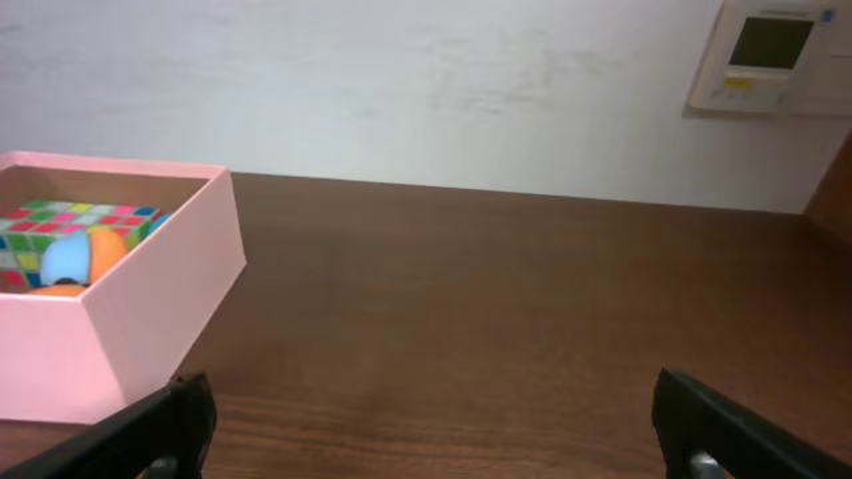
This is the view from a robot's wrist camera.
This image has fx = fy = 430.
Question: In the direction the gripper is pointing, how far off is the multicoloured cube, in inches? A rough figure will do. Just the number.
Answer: 10

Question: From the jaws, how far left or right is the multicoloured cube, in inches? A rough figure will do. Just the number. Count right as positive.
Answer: -13

